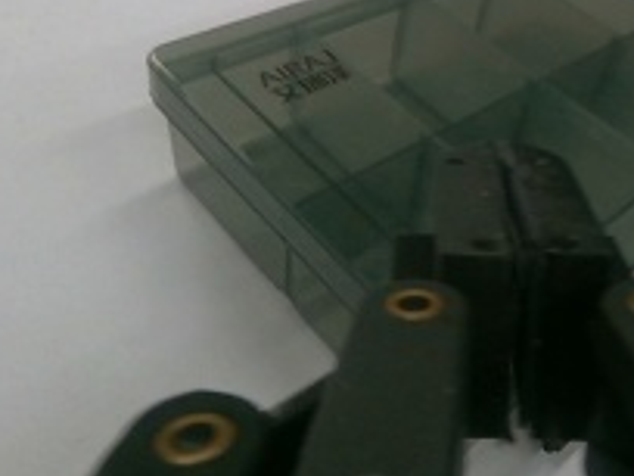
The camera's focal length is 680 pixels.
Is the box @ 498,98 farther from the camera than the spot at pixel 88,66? No
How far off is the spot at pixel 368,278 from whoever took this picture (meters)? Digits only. 0.147
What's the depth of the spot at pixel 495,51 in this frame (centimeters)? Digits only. 21.3
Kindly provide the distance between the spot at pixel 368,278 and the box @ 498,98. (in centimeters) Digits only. 8.6
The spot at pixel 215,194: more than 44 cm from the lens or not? No
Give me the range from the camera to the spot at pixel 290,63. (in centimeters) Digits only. 20.1
